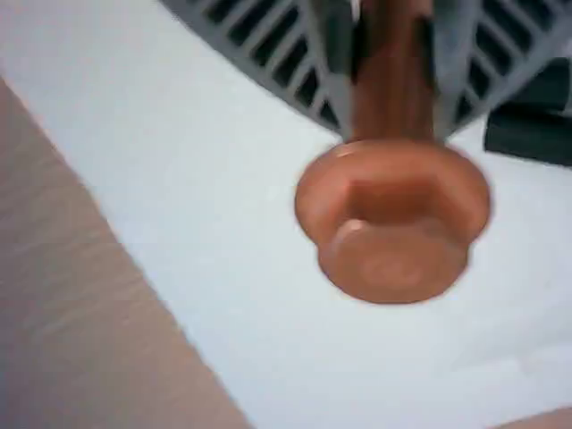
How far away from the viewer does the surface at (x=172, y=315) sit? In inches, please. approximately 10.8 inches
How far away from the viewer does the surface at (x=182, y=323) sit? In inches, please. approximately 10.8 inches
How far away from the viewer does the surface at (x=32, y=315) sit? In inches, please. approximately 10.0 inches
How far away from the viewer does the surface at (x=30, y=315) sit? In inches, please. approximately 10.0 inches
